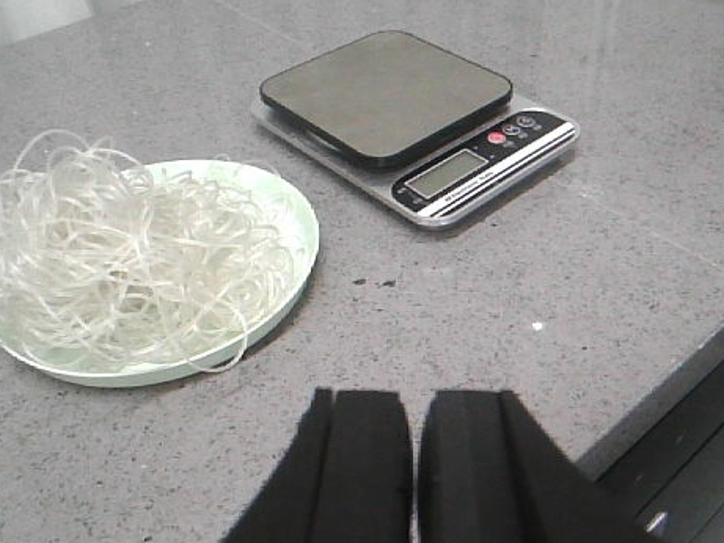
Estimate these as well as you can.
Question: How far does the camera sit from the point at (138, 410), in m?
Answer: 0.390 m from the camera.

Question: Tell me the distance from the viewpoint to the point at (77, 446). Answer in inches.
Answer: About 14.9 in.

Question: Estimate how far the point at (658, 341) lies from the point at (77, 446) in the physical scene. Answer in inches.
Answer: Approximately 11.4 in.

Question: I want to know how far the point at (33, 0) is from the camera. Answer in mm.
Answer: 737 mm from the camera.

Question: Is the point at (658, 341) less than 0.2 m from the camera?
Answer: Nope.

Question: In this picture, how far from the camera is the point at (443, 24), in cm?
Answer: Maybe 69.1 cm.

